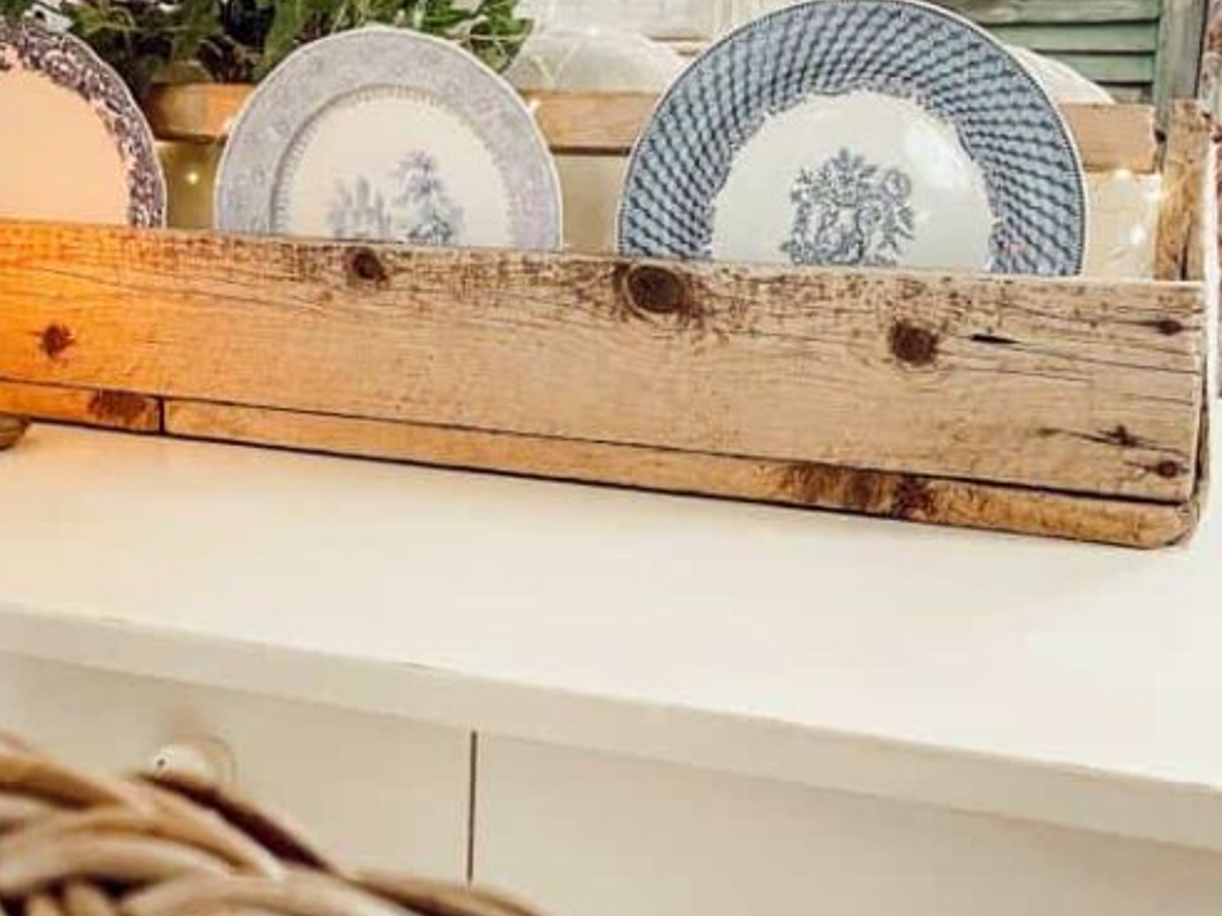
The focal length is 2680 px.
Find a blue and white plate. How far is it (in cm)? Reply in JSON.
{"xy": [859, 148], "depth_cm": 151.0}
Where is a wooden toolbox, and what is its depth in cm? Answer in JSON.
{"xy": [513, 344], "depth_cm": 153.3}
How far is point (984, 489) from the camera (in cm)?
143.4
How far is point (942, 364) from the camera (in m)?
1.434
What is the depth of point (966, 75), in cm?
148.1
